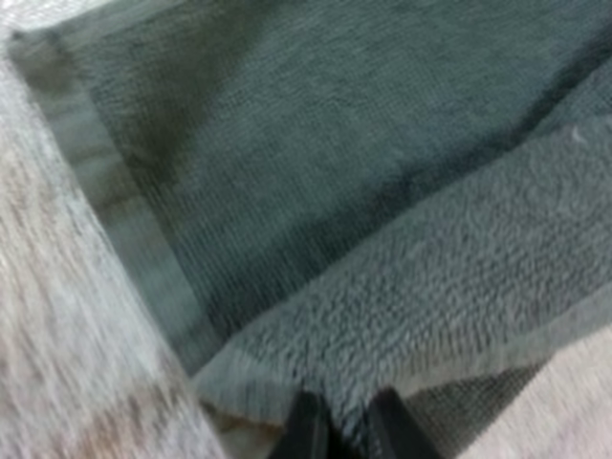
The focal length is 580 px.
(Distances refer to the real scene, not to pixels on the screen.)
Input: What's the spatial distance between the spot at pixel (x=122, y=385) and the spot at pixel (x=79, y=391)?
Output: ~1.0 centimeters
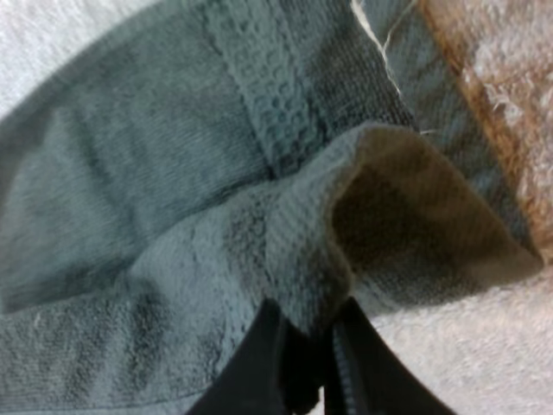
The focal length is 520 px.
Input: What's the spatial distance between the spot at pixel (x=502, y=61) and the spot at pixel (x=26, y=39)?
Output: ~20.4 centimeters
